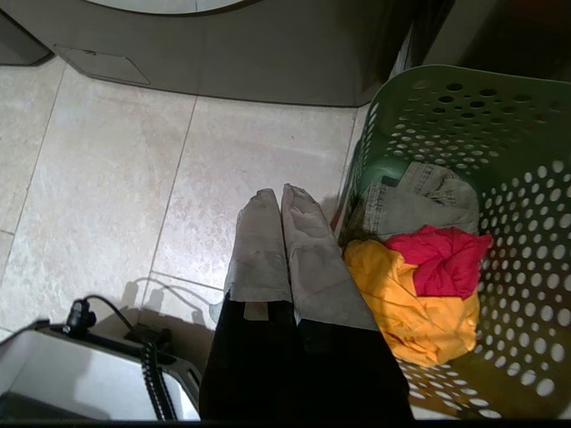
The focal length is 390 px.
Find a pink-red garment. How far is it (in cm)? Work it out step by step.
Location: (445, 250)
Edge pixels: (434, 295), (440, 229)
Apparent size = √((440 − 434)² + (295 − 229)²) = 66 px
True size ≈ 10.8 cm
Depth = focal length × true size ÷ apparent size = 390 × 10.8 ÷ 66 = 63.8 cm
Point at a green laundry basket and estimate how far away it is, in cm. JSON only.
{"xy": [527, 134], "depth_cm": 53.7}
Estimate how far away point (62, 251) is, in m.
0.853
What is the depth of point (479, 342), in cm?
58.7
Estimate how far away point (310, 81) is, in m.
0.695
